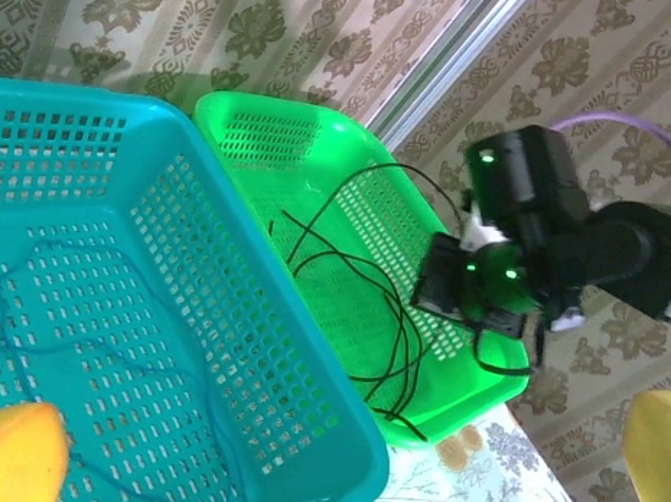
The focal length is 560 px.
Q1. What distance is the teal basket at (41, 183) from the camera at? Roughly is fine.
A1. Close to 17 inches.

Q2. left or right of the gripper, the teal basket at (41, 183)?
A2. That's left.

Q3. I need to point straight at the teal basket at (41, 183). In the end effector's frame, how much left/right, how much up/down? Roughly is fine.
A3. It's 9 inches left and 4 inches down.

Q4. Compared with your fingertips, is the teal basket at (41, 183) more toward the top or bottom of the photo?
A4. The teal basket at (41, 183) is nearer the top of the photo than the fingertips.

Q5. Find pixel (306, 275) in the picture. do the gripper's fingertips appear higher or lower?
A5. The gripper's fingertips are lower in the picture.

